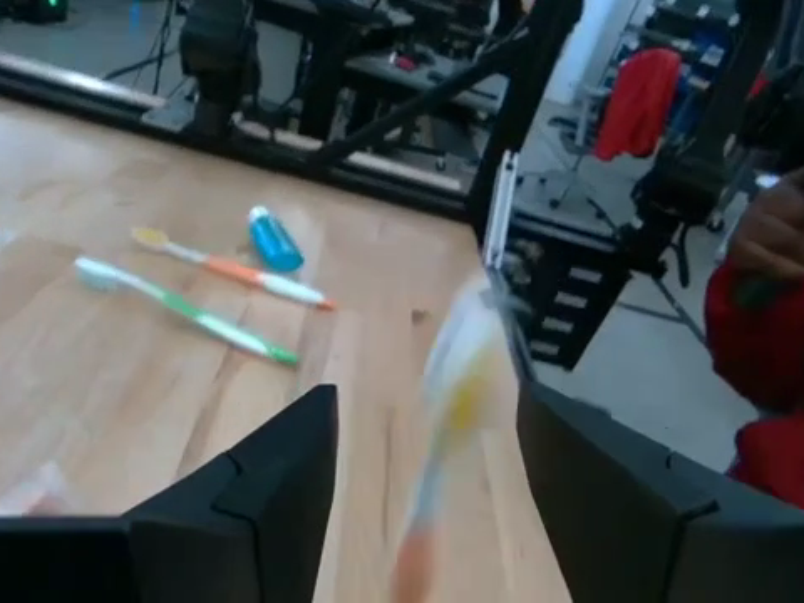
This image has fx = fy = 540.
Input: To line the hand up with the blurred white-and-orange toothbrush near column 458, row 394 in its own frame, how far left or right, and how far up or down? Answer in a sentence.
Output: In the gripper frame, pointing the fingers straight at the blurred white-and-orange toothbrush near column 458, row 394 calls for a shift of 54 mm right and 153 mm down.
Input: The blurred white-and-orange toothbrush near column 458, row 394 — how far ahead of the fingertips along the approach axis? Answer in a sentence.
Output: Only counting the approach direction, the blurred white-and-orange toothbrush near column 458, row 394 is forward of the fingertip plane by 277 mm.
